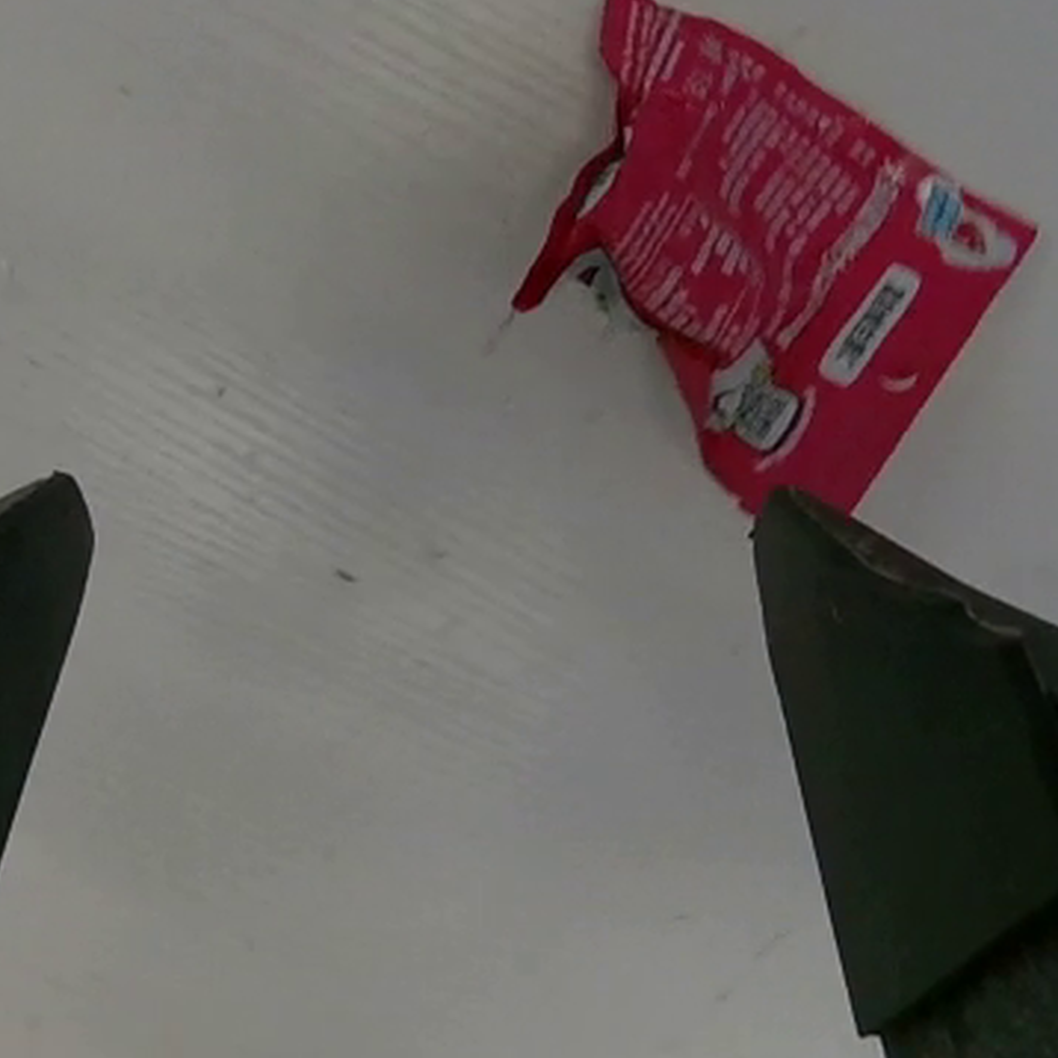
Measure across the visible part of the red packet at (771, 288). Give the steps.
True size ≈ 8.7 cm
Edges: (585, 164), (930, 394)
Size in the image = √((930 − 585)² + (394 − 164)²) = 415 px
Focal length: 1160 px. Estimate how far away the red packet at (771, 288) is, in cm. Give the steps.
Depth = focal length × true size / size in the image = 1160 × 8.7 / 415 = 24.3 cm
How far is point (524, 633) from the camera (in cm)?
27.0
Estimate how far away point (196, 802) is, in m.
0.281
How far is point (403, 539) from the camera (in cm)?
26.6
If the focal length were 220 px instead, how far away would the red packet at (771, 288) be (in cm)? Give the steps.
Depth = focal length × true size / size in the image = 220 × 8.7 / 415 = 4.6 cm
